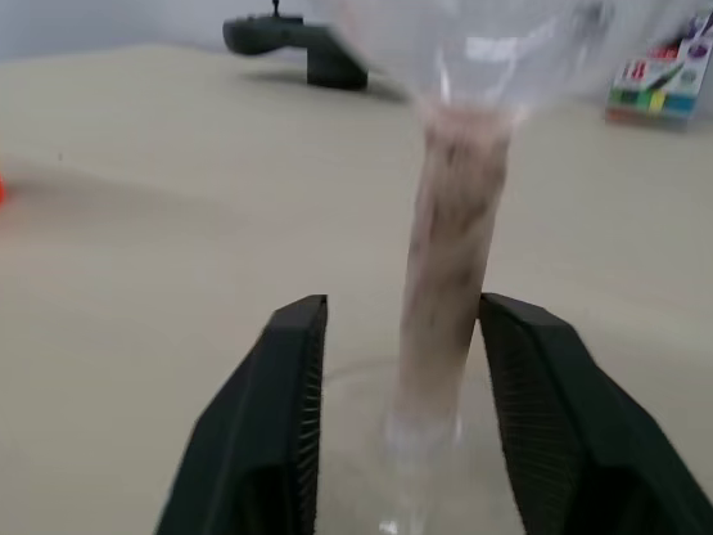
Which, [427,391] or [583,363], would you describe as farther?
[427,391]

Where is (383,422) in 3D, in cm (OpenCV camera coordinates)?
(0.6, 3.5, 11.6)

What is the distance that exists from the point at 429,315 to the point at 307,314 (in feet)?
0.07

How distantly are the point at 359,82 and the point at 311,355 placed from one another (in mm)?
465

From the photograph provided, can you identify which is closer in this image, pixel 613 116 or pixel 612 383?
pixel 612 383

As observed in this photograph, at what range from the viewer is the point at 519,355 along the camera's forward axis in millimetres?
79

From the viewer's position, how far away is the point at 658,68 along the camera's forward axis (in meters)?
0.41

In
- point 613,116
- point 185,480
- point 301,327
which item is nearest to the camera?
point 185,480

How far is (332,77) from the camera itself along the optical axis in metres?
0.49

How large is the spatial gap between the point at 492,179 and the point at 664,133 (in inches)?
16.76

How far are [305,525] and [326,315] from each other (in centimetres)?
4.4

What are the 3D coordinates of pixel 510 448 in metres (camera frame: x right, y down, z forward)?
(0.024, 0.028, 0.080)

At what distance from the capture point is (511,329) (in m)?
0.08

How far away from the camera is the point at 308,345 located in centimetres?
7.6

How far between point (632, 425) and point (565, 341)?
16 millimetres

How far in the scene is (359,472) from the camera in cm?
10.5

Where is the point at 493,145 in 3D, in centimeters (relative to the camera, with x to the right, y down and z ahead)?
(2.0, -1.8, 7.5)

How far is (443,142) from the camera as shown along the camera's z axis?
75mm

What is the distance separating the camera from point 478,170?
0.249 feet

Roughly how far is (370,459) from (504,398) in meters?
0.04

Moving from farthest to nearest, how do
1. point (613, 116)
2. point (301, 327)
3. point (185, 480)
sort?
point (613, 116), point (301, 327), point (185, 480)

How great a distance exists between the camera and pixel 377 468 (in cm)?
10.6

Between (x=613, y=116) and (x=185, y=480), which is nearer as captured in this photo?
(x=185, y=480)
